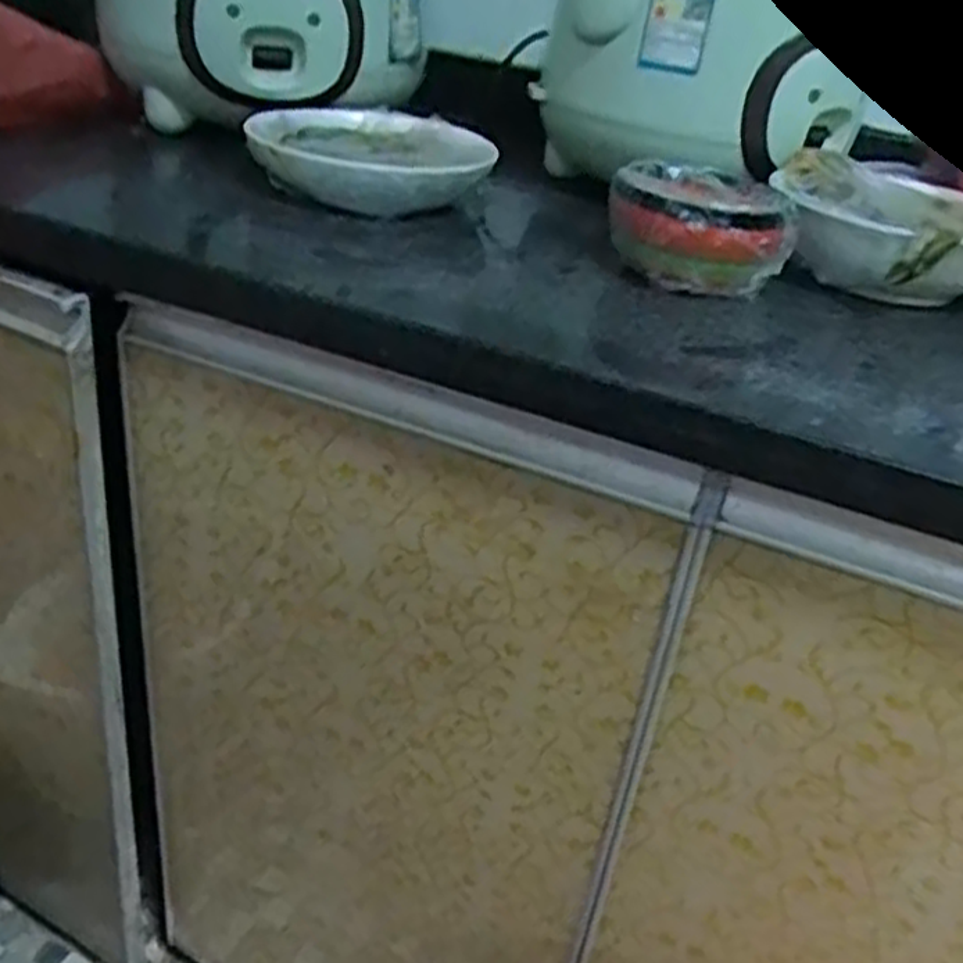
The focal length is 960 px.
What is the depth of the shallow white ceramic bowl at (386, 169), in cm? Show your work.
Edge pixels: (246, 146), (499, 157)
Physical size ≈ 19.0 cm
Size in the image = sqrt((499 - 246)^2 + (157 - 146)^2) = 253 px
Depth = focal length * physical size / size in the image = 960 * 19.0 / 253 = 72.1 cm
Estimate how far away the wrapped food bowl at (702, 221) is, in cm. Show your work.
Edge pixels: (607, 215), (795, 241)
Physical size ≈ 12.6 cm
Size in the image = sqrt((795 - 607)^2 + (241 - 215)^2) = 190 px
Depth = focal length * physical size / size in the image = 960 * 12.6 / 190 = 63.7 cm
